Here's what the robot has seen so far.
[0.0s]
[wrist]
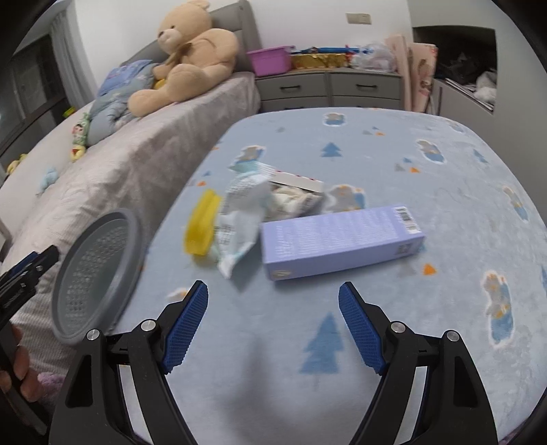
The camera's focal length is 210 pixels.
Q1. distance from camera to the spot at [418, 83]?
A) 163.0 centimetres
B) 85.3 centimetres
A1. B

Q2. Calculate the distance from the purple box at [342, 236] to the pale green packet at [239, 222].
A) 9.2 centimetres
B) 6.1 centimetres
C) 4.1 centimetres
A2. A

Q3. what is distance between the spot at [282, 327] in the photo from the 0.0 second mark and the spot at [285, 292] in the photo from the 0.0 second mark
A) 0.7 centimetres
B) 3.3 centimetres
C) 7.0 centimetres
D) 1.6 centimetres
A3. B

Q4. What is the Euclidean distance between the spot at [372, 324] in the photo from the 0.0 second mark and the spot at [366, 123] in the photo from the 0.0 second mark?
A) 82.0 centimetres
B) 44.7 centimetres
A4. B

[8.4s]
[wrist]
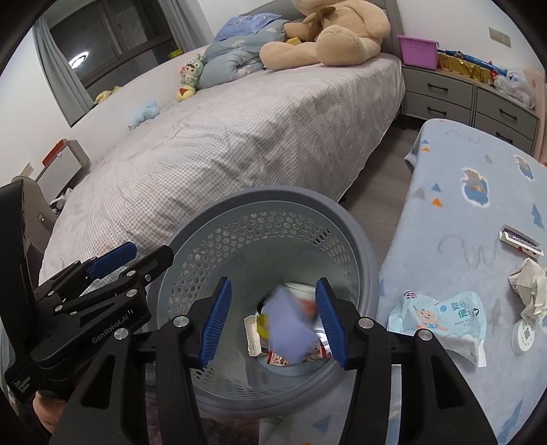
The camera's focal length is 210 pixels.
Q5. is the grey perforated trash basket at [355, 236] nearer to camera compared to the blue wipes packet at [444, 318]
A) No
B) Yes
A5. A

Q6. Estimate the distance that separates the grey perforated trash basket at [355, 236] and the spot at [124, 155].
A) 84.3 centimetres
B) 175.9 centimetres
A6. A

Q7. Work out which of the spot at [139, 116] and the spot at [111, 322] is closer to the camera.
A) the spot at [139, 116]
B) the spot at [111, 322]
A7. B

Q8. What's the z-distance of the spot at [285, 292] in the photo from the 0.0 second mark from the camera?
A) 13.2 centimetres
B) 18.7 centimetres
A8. B

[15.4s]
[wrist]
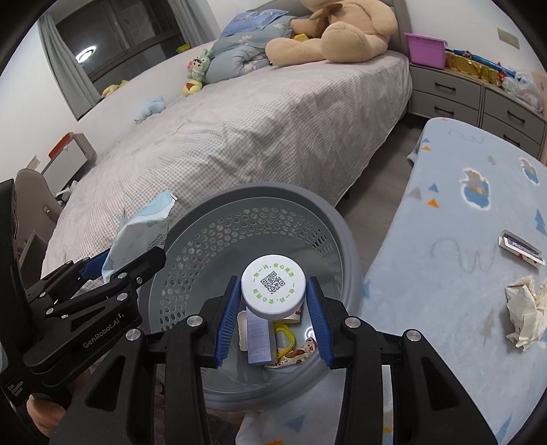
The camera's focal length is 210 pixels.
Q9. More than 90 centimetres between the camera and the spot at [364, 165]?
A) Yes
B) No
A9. B

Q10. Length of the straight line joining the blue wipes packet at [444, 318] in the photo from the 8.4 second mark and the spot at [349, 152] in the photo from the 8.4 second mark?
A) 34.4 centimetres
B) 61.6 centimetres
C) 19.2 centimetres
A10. B

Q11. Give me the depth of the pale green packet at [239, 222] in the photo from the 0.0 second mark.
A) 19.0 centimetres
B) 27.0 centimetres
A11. A

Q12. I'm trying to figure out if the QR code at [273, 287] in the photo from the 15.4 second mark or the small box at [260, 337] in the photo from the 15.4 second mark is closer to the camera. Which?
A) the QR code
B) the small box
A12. A

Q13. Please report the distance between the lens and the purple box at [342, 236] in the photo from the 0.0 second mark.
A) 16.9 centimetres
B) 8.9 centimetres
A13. A

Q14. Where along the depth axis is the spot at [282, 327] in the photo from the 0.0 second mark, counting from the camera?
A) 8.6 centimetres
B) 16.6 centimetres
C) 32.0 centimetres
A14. B

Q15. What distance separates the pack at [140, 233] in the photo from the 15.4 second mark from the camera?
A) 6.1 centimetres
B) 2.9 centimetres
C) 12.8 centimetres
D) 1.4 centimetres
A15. C

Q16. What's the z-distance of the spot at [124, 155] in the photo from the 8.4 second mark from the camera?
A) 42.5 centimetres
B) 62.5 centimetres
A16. B

